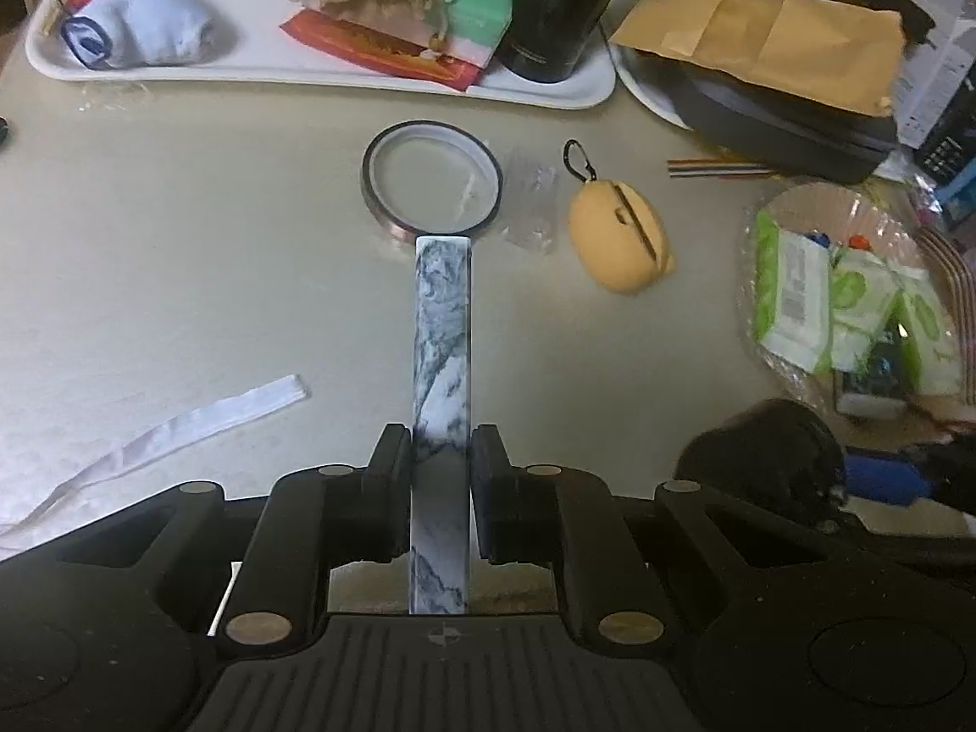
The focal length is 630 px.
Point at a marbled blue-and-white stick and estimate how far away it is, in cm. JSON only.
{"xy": [440, 507], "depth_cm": 15.3}
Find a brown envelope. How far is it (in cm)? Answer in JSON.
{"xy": [761, 33], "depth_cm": 37.3}
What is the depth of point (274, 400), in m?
0.295
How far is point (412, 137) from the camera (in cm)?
39.1
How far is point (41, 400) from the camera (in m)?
0.265
